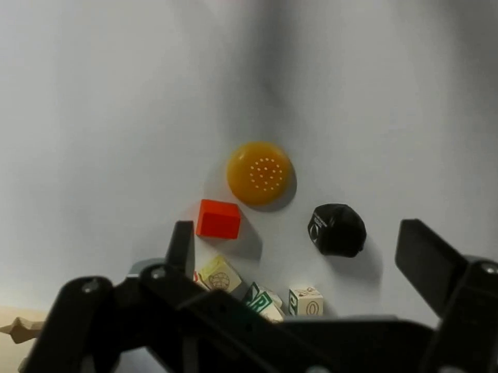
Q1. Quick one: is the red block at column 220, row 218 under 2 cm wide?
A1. No.

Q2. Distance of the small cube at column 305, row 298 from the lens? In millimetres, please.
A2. 419 mm.

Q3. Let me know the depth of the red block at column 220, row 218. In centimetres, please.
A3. 38.0 cm.

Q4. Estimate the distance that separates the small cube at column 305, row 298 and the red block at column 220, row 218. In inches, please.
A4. 5.4 in.

